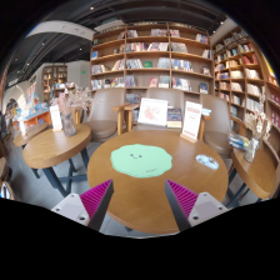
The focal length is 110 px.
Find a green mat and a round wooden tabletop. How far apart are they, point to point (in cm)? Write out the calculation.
Green mat: at (140, 159), depth ≈ 43.6 cm
Round wooden tabletop: at (144, 187), depth ≈ 30.4 cm
Difference across the image ≈ 6.6 cm
Depth difference = 43.6 - 30.4 = 13.2 cm
Distance = √(difference across the image² + depth difference²) = √(6.6² + 13.2²) = 14.8 cm
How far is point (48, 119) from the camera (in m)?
2.11
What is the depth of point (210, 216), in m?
0.06
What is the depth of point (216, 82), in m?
2.93
